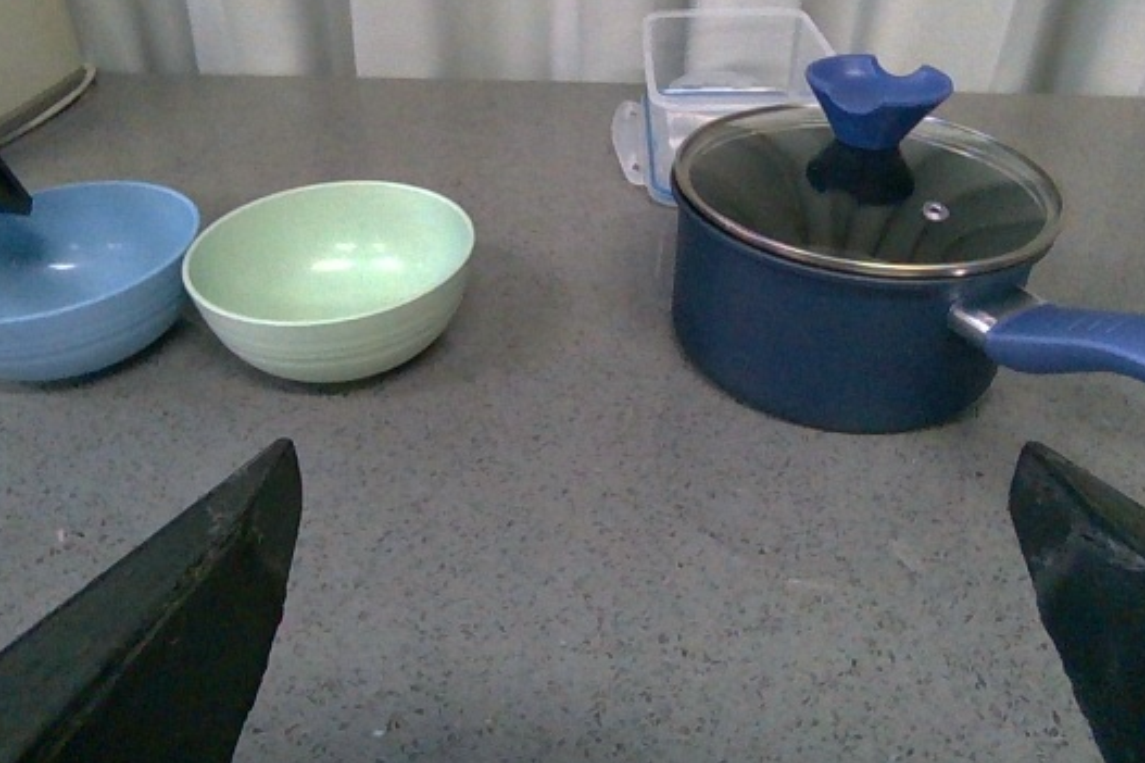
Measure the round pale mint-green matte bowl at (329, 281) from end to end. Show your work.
Real size ~ 12.5 cm
Edges: (183, 281), (466, 281)
Size in the image = 466 - 183 = 283 px
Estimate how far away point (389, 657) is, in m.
0.284
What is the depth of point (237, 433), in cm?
37.8
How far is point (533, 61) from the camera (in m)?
0.789
